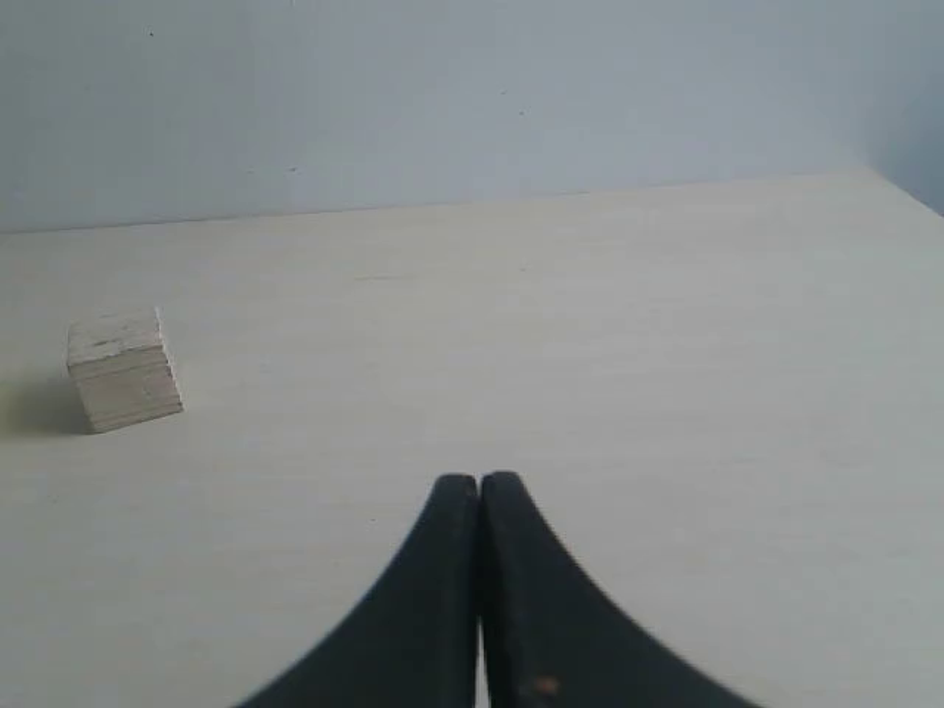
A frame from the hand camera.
1. How far past the fingertips, in the pointing direction, is the small cube near 123,370?
(A) 51 cm
(B) 95 cm
(C) 176 cm
(D) 28 cm
D
2. Lateral offset direction of the small cube near 123,370 relative to the TCP: left or right?
(A) left
(B) right
A
